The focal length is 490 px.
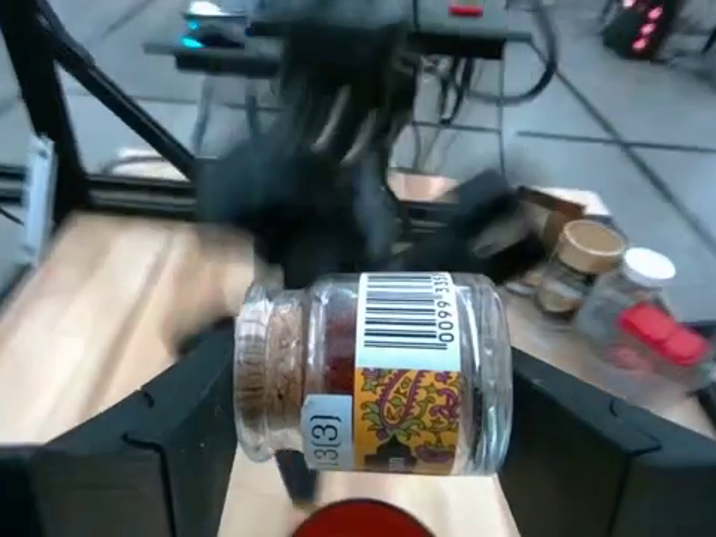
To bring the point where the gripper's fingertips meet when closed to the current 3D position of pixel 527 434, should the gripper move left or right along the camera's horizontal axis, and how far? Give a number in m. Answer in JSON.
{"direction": "right", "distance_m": 0.027}

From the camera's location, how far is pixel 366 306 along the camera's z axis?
0.290 ft

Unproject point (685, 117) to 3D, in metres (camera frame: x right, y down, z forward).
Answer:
(2.357, -1.095, 3.699)

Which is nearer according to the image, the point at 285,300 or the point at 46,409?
the point at 285,300

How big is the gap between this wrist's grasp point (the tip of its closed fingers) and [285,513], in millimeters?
322

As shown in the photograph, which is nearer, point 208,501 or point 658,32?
point 208,501

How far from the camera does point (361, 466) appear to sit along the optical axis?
8.7 centimetres

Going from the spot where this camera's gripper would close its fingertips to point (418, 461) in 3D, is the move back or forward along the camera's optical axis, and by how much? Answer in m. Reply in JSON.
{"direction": "back", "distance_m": 0.024}

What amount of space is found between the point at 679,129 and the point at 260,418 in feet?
13.792

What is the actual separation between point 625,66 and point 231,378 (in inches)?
208.48

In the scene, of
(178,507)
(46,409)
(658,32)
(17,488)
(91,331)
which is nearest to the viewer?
(17,488)

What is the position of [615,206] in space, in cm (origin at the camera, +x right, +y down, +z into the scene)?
(133.6, -32.3, 264.3)

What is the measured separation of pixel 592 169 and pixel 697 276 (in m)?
0.923

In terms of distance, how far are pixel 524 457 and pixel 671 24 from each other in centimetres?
560.7

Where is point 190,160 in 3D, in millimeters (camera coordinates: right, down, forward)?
(-207, -133, 582)

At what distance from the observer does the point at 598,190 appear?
2.760 meters

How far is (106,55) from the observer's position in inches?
129.87

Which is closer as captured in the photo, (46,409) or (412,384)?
(412,384)

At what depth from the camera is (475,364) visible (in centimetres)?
8.5

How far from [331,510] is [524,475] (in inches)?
10.43

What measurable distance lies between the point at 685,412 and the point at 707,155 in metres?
3.425

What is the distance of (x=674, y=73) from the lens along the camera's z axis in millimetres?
4434

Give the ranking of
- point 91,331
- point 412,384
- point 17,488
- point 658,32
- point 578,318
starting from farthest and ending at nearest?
point 658,32 → point 578,318 → point 91,331 → point 412,384 → point 17,488

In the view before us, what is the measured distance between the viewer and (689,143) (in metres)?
3.335

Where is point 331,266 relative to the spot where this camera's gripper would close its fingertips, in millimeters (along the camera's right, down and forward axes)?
(-12, -20, 88)

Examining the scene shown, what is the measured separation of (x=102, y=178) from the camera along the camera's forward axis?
65.9 centimetres

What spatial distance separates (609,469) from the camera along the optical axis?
2.53 inches
